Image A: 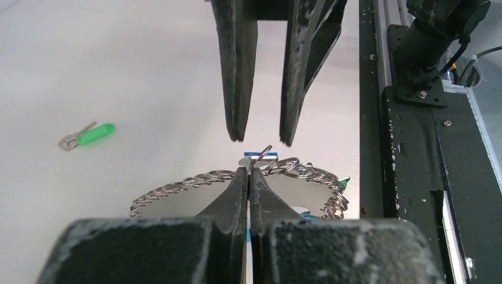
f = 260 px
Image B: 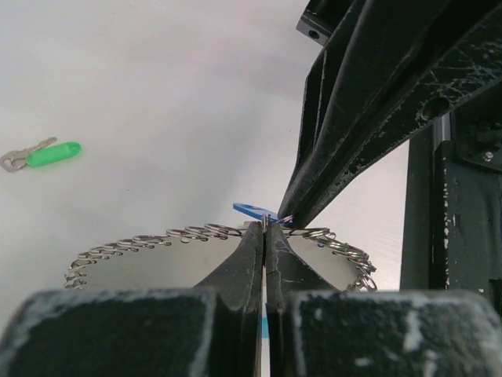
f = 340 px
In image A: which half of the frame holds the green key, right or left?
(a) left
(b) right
a
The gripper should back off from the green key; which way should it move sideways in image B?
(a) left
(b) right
b
